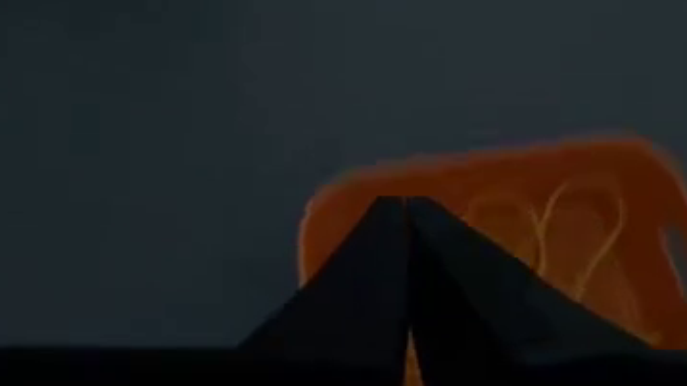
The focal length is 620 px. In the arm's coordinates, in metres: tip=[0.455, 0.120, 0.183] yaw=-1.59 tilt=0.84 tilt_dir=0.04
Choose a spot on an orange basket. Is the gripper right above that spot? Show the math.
Orange basket: at (582, 200)
Where the gripper would land: (404, 351)
Error right in the image ≈ 0.082 m
Error up in the image ≈ 0.061 m
Image right, in the arm's axes = (cos(yaw), sin(yaw)) = (cos(-1.59), sin(-1.59)) = (-0.019, -1.000)
Image up, in the arm's axes = (-sin(yaw), cos(yaw)) = (1.000, -0.019)
Move = error right · image right + error up · image up = 0.082 · (-0.019, -1.000) + 0.061 · (1.000, -0.019) = (0.059, -0.083) m
Target = tip + move = (0.455, 0.120) + (0.059, -0.083) = (0.514, 0.037) m
Distance to move = √(0.059² + (-0.083)²) = 0.102 m
Lined up (within 0.02 m)? 0.102 ≥ 0.02, so no
